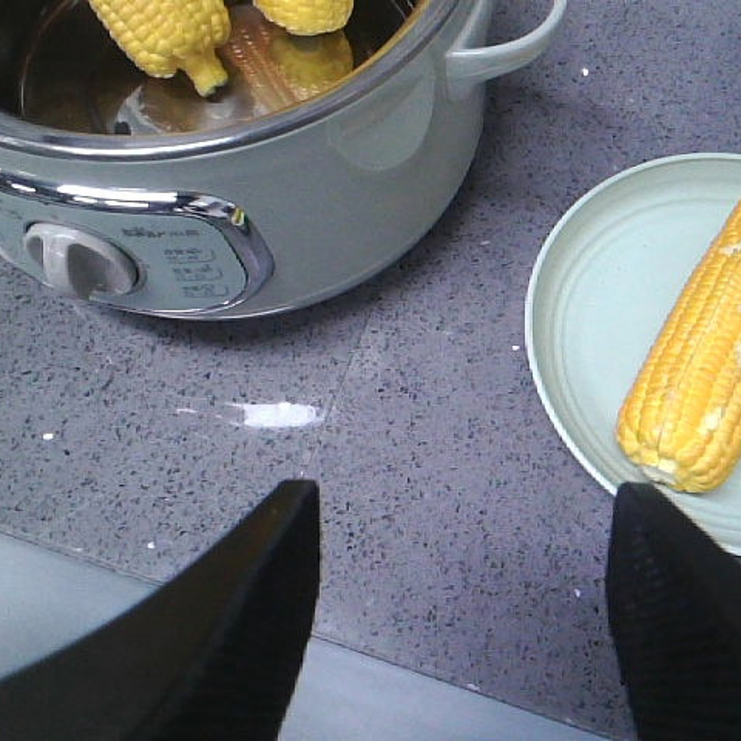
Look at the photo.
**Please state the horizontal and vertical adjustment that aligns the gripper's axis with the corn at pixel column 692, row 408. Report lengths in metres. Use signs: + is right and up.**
(+0.091, -0.064)

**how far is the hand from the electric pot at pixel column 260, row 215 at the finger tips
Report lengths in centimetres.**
19.4

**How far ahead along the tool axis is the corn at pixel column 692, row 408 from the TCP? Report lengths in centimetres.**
17.7

